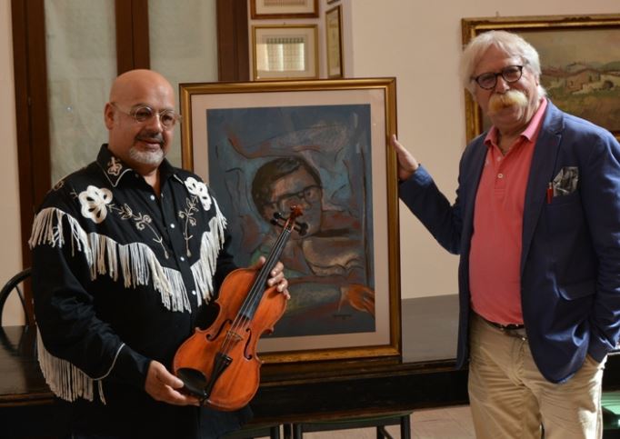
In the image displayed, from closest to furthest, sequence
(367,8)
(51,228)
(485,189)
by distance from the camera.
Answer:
(51,228), (485,189), (367,8)

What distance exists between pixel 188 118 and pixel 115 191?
0.46 meters

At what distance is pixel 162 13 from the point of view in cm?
522

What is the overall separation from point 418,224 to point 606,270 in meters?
2.58

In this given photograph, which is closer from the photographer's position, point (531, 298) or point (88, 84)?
point (531, 298)

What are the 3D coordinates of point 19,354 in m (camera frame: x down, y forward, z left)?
(0.43, 2.84, 0.91)

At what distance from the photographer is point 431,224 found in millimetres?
2740

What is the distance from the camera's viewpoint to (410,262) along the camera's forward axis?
16.0 ft

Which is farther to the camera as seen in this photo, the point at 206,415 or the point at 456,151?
the point at 456,151

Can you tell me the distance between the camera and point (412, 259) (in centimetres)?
486

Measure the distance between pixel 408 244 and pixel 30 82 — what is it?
2300mm

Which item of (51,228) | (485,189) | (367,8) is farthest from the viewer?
(367,8)

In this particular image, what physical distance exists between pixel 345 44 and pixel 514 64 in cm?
252

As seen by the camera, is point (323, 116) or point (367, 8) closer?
point (323, 116)

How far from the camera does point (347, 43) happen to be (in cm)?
480

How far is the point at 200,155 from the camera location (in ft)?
8.43

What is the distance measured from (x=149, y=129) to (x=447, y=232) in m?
1.01

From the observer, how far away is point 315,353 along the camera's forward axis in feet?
8.66

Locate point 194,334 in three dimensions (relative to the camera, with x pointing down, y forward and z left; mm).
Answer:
(273, 2139, 274)

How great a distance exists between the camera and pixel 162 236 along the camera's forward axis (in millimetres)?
2188

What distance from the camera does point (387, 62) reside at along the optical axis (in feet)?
15.6

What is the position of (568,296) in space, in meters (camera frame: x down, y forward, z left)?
(0.20, 2.29, -0.66)

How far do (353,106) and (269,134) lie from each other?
0.84 ft
